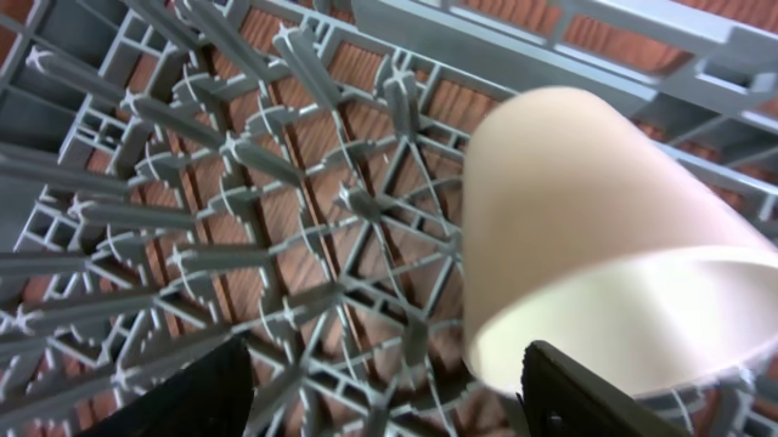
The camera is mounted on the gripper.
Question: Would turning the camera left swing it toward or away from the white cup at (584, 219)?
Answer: away from

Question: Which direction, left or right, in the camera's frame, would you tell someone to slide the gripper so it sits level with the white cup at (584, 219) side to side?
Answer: right

